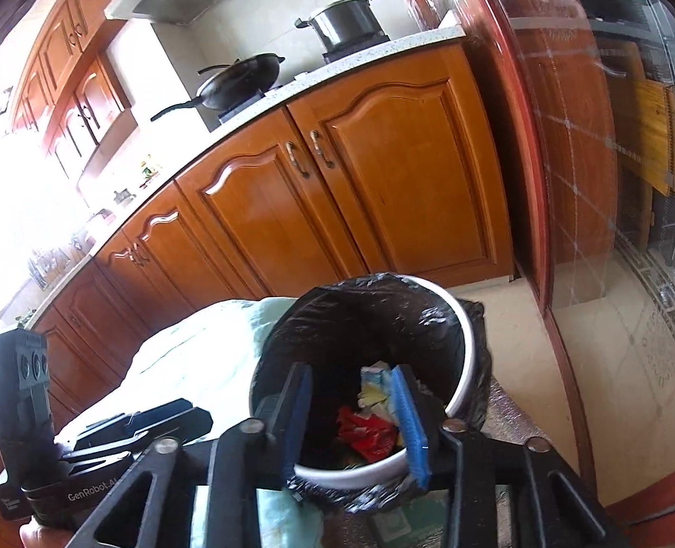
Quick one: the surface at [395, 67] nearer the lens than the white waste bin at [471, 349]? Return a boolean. False
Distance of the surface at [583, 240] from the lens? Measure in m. 0.357
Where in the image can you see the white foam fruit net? No white foam fruit net in view.
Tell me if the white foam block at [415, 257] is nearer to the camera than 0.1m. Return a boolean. Not in view.
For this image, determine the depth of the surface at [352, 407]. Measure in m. 0.310
